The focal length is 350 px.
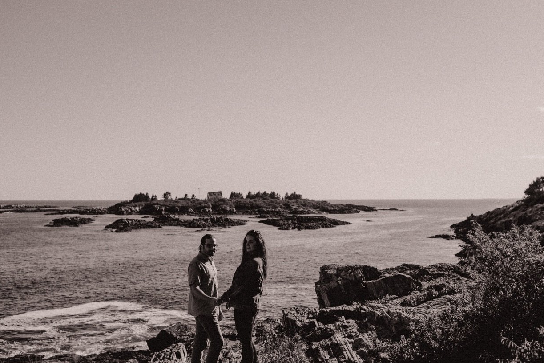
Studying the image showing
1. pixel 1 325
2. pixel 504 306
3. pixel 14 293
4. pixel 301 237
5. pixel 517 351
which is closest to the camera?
pixel 517 351

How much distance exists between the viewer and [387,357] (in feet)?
21.8

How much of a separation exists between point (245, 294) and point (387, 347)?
122 inches

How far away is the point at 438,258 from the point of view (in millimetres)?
27676

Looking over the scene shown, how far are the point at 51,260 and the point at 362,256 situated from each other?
81.2ft

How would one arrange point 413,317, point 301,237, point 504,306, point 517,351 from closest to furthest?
point 517,351, point 504,306, point 413,317, point 301,237

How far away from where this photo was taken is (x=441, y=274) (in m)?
15.6

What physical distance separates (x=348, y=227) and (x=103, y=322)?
4994 cm

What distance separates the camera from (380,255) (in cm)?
2909

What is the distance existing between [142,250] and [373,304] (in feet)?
89.3

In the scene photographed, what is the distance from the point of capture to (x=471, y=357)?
16.9ft

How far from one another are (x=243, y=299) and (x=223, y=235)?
42.3m

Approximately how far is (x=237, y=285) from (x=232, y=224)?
60.9m

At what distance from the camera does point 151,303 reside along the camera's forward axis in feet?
54.8

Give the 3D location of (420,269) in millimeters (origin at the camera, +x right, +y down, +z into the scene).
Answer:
(7265, 4317, 16711)

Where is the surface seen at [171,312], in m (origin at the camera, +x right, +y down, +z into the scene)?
(-4.31, 5.71, 15.26)

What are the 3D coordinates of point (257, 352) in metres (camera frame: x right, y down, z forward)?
(-0.28, 3.45, 7.00)

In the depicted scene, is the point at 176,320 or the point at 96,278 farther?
the point at 96,278

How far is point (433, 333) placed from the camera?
6079mm

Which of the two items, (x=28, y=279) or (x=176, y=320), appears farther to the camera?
(x=28, y=279)

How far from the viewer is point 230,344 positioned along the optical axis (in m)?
8.56

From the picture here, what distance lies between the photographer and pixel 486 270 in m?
6.10

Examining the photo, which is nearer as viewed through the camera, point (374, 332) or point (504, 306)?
point (504, 306)
